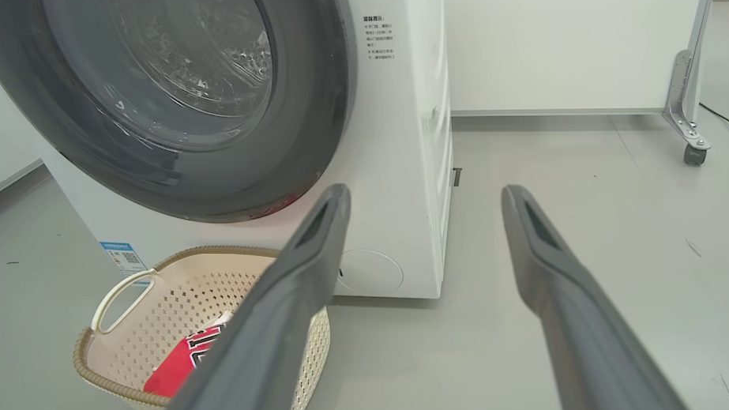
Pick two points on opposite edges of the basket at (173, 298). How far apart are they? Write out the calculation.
Actual size: about 22.9 cm
Edges: (106, 391), (212, 246)
Apparent size = sqrt((212 - 106)^2 + (391 - 246)^2) = 180 px
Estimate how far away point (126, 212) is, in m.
0.61
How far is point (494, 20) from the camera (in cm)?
97.7
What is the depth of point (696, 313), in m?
0.59
